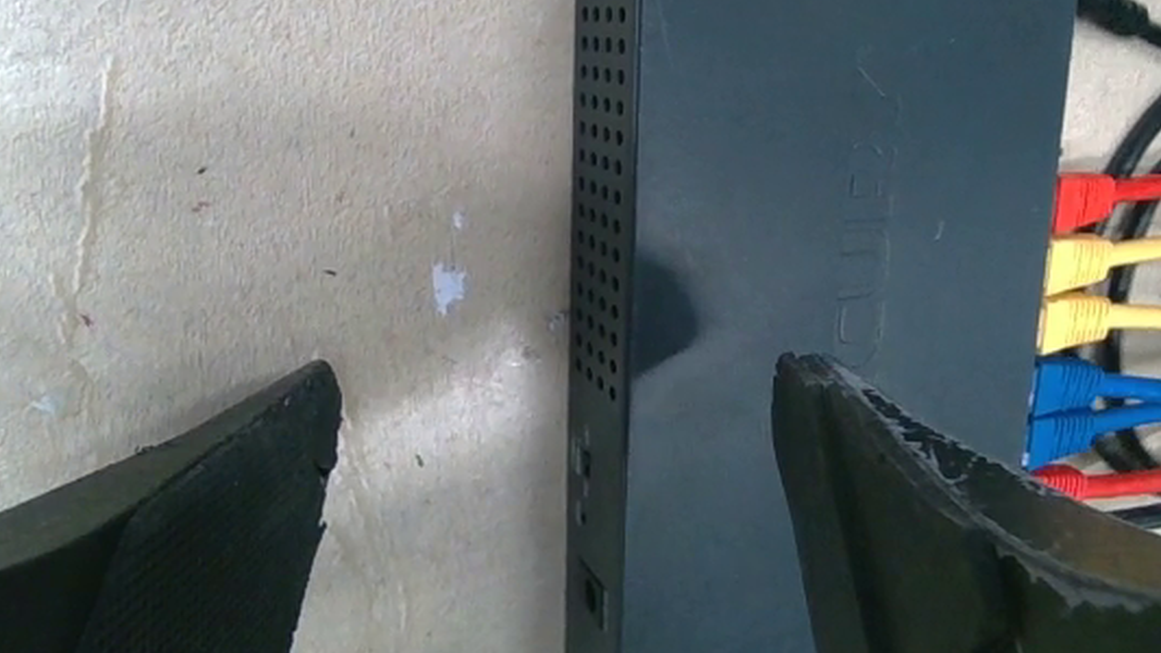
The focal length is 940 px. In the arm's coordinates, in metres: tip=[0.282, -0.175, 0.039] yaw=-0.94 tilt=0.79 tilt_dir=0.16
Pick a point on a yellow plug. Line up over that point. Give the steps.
Yellow plug: pixel (1079, 264)
Going straight down, the gripper lands at: (512, 324)
Offset right in the image ≈ 0.130 m
Offset up in the image ≈ 0.003 m
Image right, in the arm's axes = (cos(yaw), sin(yaw)) = (cos(-0.94), sin(-0.94)) = (0.590, -0.808)
Image up, in the arm's axes = (-sin(yaw), cos(yaw)) = (0.808, 0.590)
Move = offset right × image right + offset up × image up = 0.130 × (0.590, -0.808) + 0.003 × (0.808, 0.590) = (0.079, -0.103) m
Goal = tip + move = (0.282, -0.175) + (0.079, -0.103) = (0.361, -0.278) m
Length of the move = √(0.079² + (-0.103)²) = 0.130 m
Lined up before moving (within 0.02 m)? 0.130 ≥ 0.02, so no
